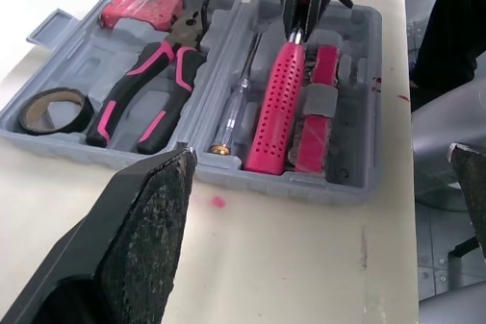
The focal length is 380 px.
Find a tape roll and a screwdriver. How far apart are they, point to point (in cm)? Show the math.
Tape roll: at (36, 107), depth ~ 24.2 cm
Screwdriver: at (237, 101), depth ~ 26.1 cm
Offset across the image ~ 12.8 cm
Depth offset = 26.1 - 24.2 = 1.9 cm
Total distance = sqrt(offset across the image**2 + depth offset**2) = sqrt(12.8**2 + 1.9**2) = 12.9 cm
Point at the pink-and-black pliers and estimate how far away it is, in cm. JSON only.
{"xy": [179, 48], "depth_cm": 28.9}
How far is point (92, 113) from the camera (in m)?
0.25
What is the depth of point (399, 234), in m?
0.22
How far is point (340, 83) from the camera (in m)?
0.28
